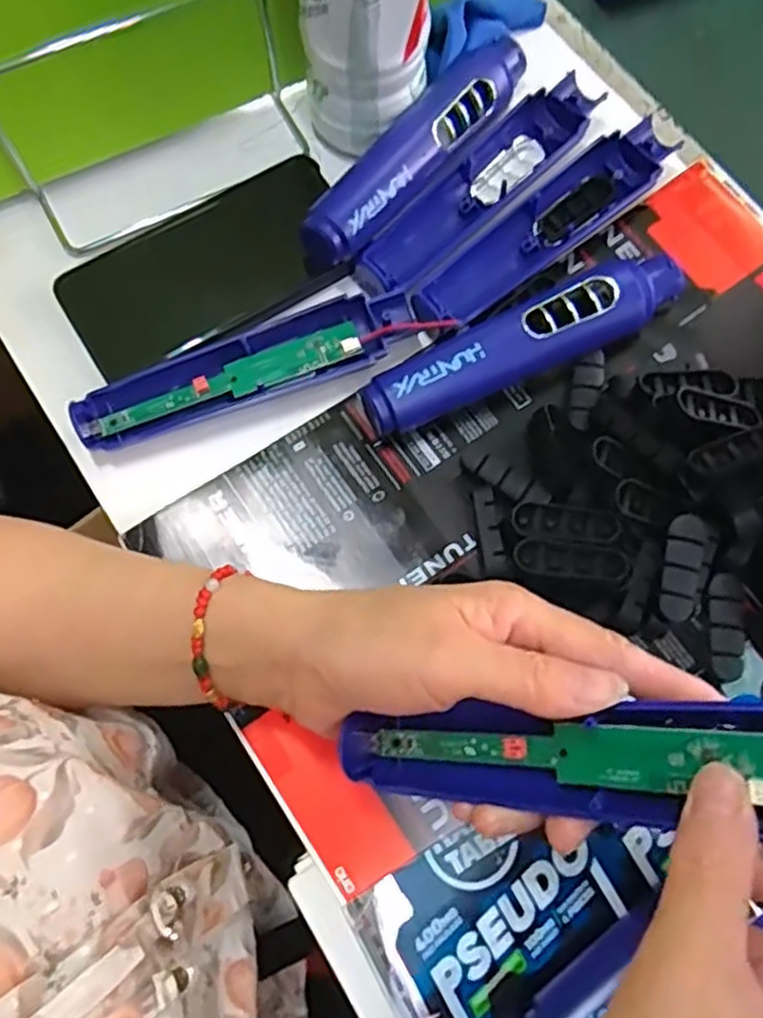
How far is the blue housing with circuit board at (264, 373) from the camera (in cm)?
37.0
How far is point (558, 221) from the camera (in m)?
0.38
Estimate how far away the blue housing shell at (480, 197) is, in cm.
39.8
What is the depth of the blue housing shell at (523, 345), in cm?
36.5
